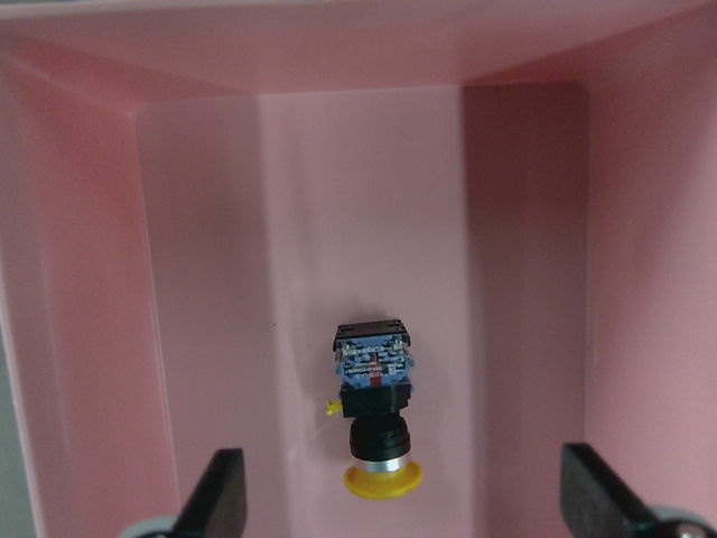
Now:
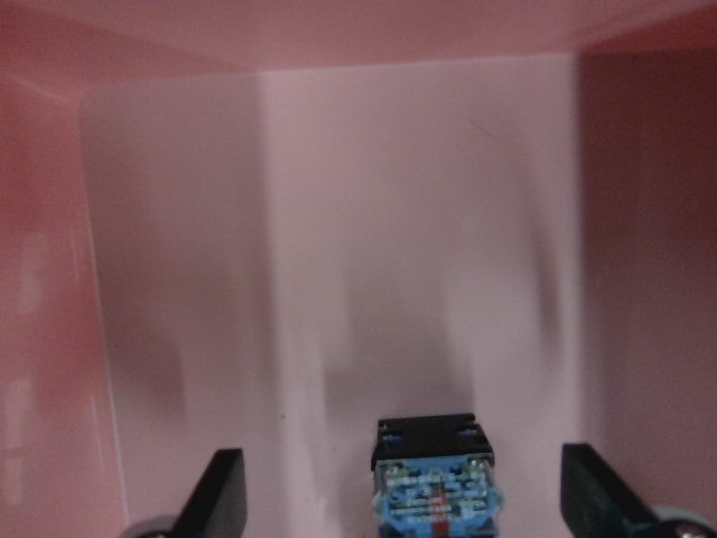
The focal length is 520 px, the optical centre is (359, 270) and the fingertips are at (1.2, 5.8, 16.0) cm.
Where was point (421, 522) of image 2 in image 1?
[364, 377]
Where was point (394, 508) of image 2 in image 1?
[347, 369]
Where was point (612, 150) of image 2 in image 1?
[483, 149]
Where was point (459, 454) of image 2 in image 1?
[387, 334]
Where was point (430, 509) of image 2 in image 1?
[369, 369]
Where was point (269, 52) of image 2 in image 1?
[265, 83]
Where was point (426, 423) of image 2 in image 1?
[368, 323]
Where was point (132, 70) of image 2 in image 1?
[176, 94]
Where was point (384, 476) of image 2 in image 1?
[341, 351]
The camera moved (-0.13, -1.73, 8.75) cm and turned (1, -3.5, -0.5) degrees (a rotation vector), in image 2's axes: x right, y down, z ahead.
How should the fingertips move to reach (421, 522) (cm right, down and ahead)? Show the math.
Same point in image 1: (364, 377)
Lens distortion: small
Without the rotation = (364, 377) rotated by (-1, 3.5, 0.5) degrees = (395, 387)
Disparity in y = 387 - 522 = -135 px
Pixels from centre = 387 - 270 = 117 px
Depth = (focal length * move down - pixels from centre * move ahead) / disparity = (520 * (-1.73) - 117 * 8.75) / (-135) = (-899.6 - 1023.75) / (-135) = -1923.35 / (-135) = 14.2 cm
Right of the camera = (x - centre x) * depth / focal length = (421 - 359) * 14.2 / 520 = 1.7 cm
Down from the camera = (y - centre y) * depth / focal length = (522 - 270) * 14.2 / 520 = 6.9 cm
From the fingertips = (right, down, depth) - fingertips = (1.7, 6.9, 14.2) - (1.2, 5.8, 16.0) = (0.5, 1.1, -1.8) cm
Between the fingers? yes
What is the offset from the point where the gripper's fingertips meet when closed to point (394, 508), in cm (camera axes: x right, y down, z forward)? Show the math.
Same point in image 1: (347, 369)
Lens distortion: small
Without the rotation = (347, 369) rotated by (-1, 3.5, 0.5) degrees = (378, 379)
Disparity in y = 379 - 508 = -129 px
Pixels from centre = 379 - 270 = 109 px
Depth = (focal length * move down - pixels from centre * move ahead) / disparity = (520 * (-1.73) - 109 * 8.75) / (-129) = (-899.6 - 953.75) / (-129) = -1853.35 / (-129) = 14.4 cm
Right of the camera = (x - centre x) * depth / focal length = (394 - 359) * 14.4 / 520 = 1.0 cm
Down from the camera = (y - centre y) * depth / focal length = (508 - 270) * 14.4 / 520 = 6.6 cm
From the fingertips = (right, down, depth) - fingertips = (1.0, 6.6, 14.4) - (1.2, 5.8, 16.0) = (-0.2, 0.8, -1.6) cm
Between the fingers? yes
